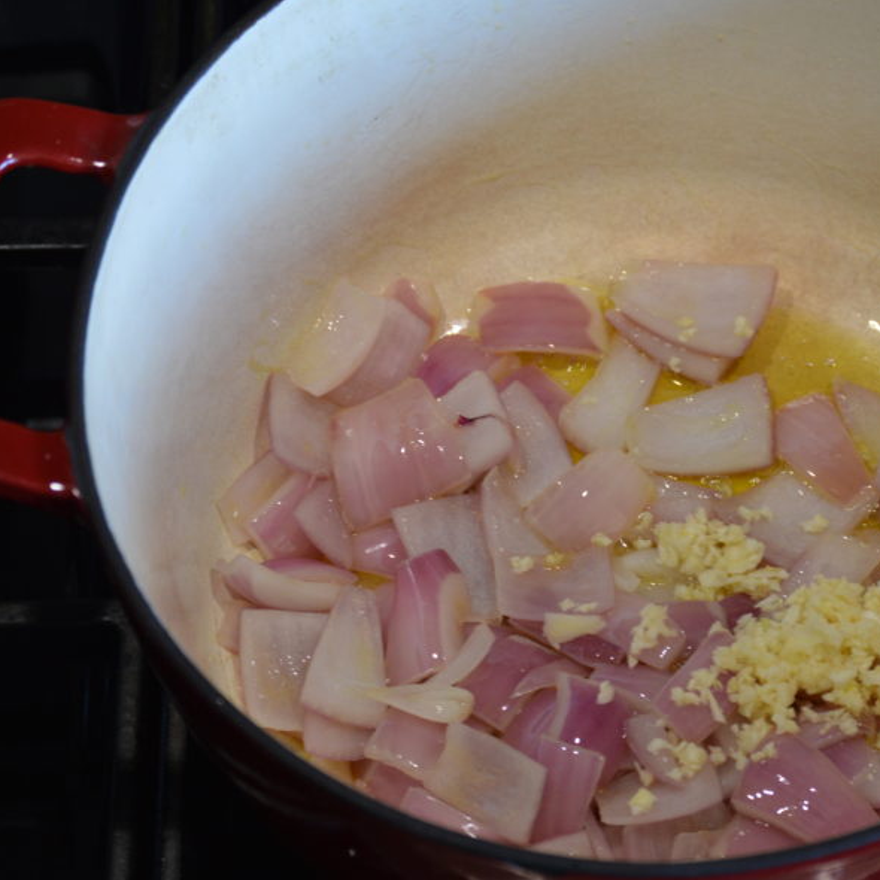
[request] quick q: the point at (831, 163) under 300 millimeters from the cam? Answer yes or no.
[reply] No.
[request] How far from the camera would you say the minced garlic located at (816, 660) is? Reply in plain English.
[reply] Approximately 445 millimeters.
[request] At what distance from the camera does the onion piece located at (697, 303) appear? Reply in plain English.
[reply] Looks like 510 millimeters.
